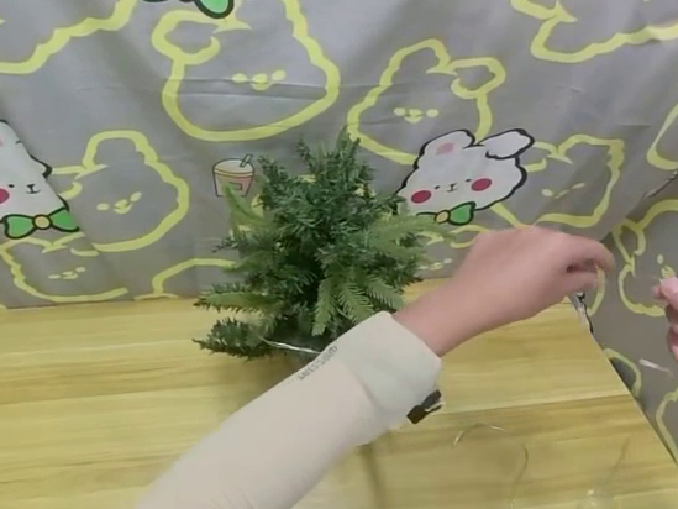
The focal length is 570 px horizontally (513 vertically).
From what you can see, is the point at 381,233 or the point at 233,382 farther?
the point at 233,382

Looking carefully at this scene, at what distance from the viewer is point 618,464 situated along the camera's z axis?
28.70 inches

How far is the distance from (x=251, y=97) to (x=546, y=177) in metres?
0.421

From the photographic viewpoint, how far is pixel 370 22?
0.631m

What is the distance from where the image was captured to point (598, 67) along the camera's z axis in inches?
27.20

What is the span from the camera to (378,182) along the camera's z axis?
2.641 ft

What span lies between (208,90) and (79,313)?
44.7 centimetres

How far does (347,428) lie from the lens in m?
0.376

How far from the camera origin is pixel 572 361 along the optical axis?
33.68 inches

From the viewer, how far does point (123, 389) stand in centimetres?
74.6

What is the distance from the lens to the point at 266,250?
642 millimetres

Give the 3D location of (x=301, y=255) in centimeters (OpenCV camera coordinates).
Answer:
(-4.1, 0.1, 62.1)

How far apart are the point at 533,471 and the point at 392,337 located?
0.435 meters

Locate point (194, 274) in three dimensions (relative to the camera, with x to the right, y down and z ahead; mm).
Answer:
(-224, 34, 882)

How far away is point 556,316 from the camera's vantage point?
922mm

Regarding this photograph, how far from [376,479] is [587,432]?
28.5 cm

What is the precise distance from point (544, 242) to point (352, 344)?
16.7cm

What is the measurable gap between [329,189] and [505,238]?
0.199 meters

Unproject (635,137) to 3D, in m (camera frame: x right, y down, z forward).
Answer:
(0.361, -0.159, 0.714)
